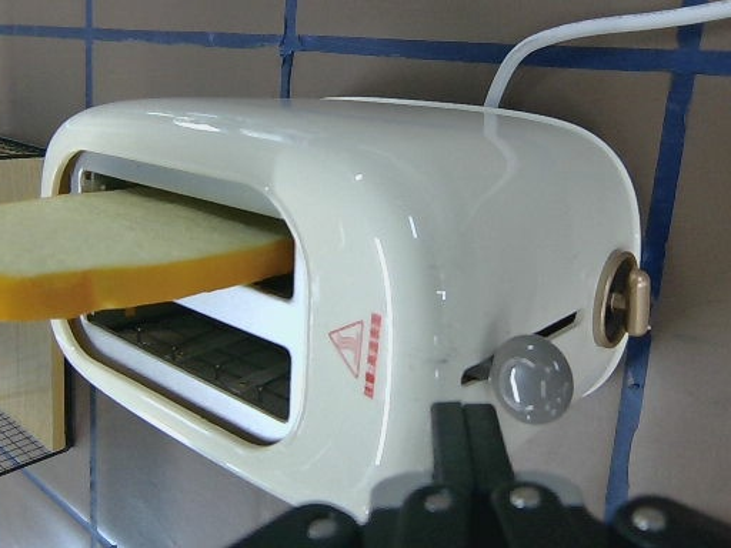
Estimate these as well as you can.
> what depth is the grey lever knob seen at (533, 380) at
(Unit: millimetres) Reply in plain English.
Looks like 176 millimetres.
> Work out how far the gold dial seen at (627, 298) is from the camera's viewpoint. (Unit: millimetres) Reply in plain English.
About 258 millimetres.
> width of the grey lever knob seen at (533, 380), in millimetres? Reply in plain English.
I'd put it at 23 millimetres.
